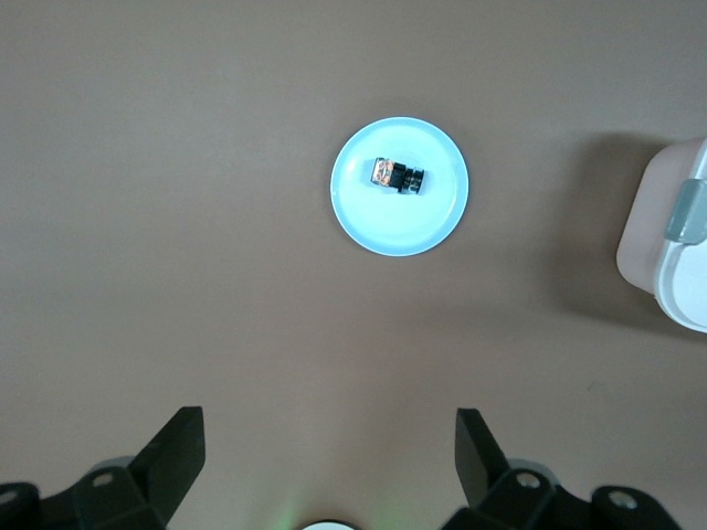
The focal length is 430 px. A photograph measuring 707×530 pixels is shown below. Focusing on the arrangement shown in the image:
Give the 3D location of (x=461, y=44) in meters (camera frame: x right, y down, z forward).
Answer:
(0.137, -0.296, 0.558)

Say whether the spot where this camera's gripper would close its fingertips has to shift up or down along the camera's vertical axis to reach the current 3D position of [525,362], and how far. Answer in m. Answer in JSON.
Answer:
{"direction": "down", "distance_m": 0.076}

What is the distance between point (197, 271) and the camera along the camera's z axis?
634mm

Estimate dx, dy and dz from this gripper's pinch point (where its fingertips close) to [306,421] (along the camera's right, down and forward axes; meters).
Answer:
(-0.069, 0.176, 0.507)

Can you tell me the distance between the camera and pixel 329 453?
680 millimetres

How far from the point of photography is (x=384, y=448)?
67.4cm

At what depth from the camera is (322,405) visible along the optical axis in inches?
26.20

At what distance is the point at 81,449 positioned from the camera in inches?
27.61

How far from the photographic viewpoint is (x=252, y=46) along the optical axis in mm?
572

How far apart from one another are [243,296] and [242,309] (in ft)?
0.07

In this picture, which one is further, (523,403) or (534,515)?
(523,403)

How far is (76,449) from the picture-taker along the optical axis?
702 mm

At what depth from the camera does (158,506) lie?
0.393 ft

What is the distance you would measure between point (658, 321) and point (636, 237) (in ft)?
0.51

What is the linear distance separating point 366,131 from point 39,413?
2.254 feet

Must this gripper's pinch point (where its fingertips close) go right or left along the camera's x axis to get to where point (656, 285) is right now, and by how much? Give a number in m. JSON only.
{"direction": "right", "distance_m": 0.337}

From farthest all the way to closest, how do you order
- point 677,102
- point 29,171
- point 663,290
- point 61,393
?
point 61,393
point 29,171
point 677,102
point 663,290

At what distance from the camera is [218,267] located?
2.073 ft

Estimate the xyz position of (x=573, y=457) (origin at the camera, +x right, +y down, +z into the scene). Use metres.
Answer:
(0.337, 0.292, 0.659)

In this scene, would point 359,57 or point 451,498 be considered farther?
point 451,498

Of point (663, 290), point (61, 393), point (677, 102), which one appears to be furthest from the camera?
point (61, 393)

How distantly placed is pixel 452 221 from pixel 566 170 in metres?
0.17

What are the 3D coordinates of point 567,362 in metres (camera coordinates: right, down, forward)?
(0.312, 0.138, 0.631)

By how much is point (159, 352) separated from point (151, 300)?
8.3cm

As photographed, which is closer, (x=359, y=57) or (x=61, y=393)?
(x=359, y=57)

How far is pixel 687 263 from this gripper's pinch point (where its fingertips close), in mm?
457

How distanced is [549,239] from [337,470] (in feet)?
1.58
